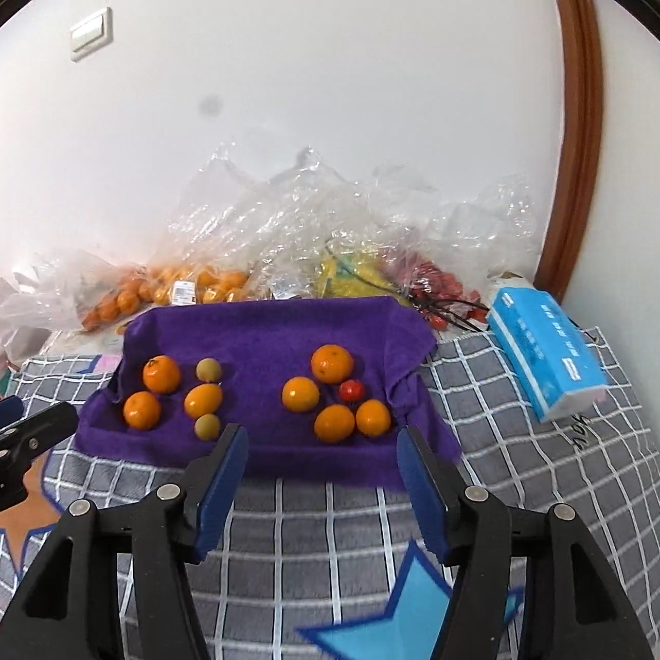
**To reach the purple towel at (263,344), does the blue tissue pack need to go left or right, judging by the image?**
left

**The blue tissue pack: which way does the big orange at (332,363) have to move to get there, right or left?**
right

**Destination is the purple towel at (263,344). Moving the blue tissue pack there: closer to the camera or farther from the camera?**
farther

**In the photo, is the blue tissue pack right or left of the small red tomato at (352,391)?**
right

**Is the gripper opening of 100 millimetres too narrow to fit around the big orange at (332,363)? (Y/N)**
N

